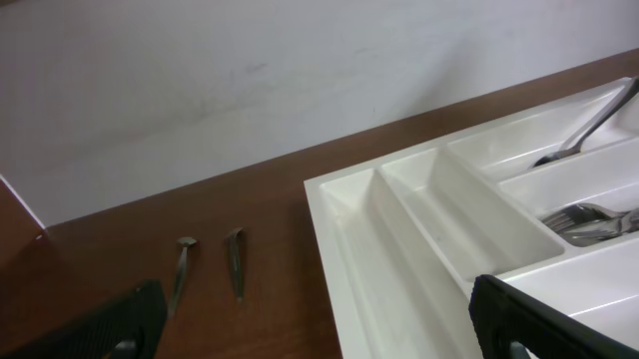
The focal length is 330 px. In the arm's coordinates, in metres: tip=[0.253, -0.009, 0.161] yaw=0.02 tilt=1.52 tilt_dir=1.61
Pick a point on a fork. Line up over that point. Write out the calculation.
Fork: at (580, 213)
Going straight down, the gripper lands: below the picture
Gap right in the picture ≈ 0.207 m
Gap up in the picture ≈ 0.179 m
Picture right, in the arm's axes = (cos(yaw), sin(yaw)) = (cos(0.02), sin(0.02)) = (1.000, 0.020)
Picture up, in the arm's axes = (-sin(yaw), cos(yaw)) = (-0.020, 1.000)
Move = gap right * picture right + gap up * picture up = 0.207 * (1.000, 0.020) + 0.179 * (-0.020, 1.000) = (0.203, 0.183) m
Goal = tip + move = (0.253, -0.009) + (0.203, 0.183) = (0.456, 0.174) m
Length of the move = sqrt(0.203^2 + 0.183^2) = 0.273 m
Lined up before moving (within 0.02 m)? 0.273 >= 0.02, so no
